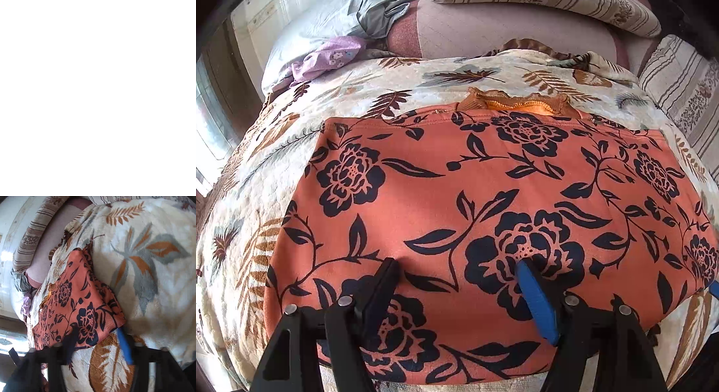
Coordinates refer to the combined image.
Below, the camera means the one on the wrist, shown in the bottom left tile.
[request] The blanket @ x=163, y=286 and the striped cushion @ x=35, y=235: which of them is farther from the lens? Tell me briefly.
[reply] The striped cushion.
[request] Pixel x=71, y=242 and pixel x=70, y=378: which of them is farther from the lens? Tell me briefly.
[reply] Pixel x=71, y=242.
[request] Pixel x=101, y=242 and pixel x=60, y=339: which of them is farther from the lens? Tell me briefly.
[reply] Pixel x=101, y=242.
[request] Pixel x=78, y=295 and pixel x=44, y=319: which of them is farther from the lens? Tell me briefly.
[reply] Pixel x=44, y=319.
